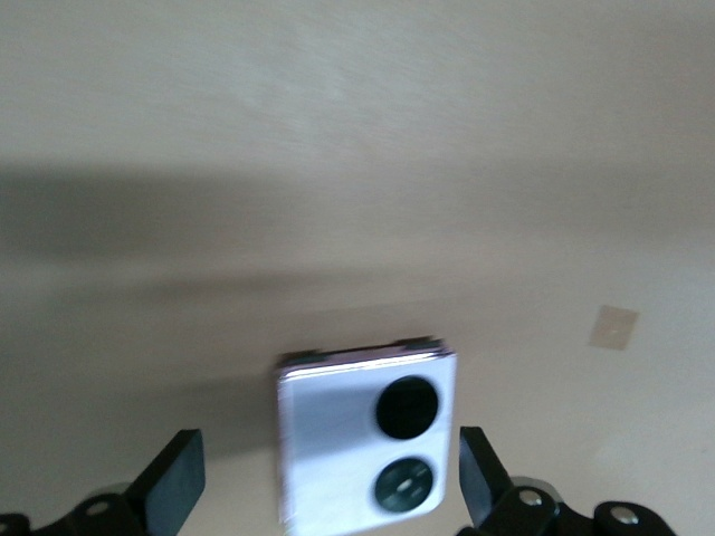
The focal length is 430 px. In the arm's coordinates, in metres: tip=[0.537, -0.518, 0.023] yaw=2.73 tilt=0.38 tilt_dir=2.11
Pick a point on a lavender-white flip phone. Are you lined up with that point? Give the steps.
Lavender-white flip phone: pixel (369, 441)
Where the gripper would land: (323, 412)
Error right in the image ≈ 0.019 m
Error up in the image ≈ -0.019 m
Image right, in the arm's axes = (cos(yaw), sin(yaw)) = (cos(2.73), sin(2.73)) = (-0.916, 0.400)
Image up, in the arm's axes = (-sin(yaw), cos(yaw)) = (-0.400, -0.916)
Move = error right * image right + error up * image up = 0.019 * (-0.916, 0.400) + (-0.019) * (-0.400, -0.916) = (-0.010, 0.025) m
Target = tip + move = (0.537, -0.518) + (-0.010, 0.025) = (0.527, -0.493) m
Length of the move = sqrt((-0.010)^2 + 0.025^2) = 0.027 m
Lined up (within 0.02 m)? 0.027 >= 0.02, so no
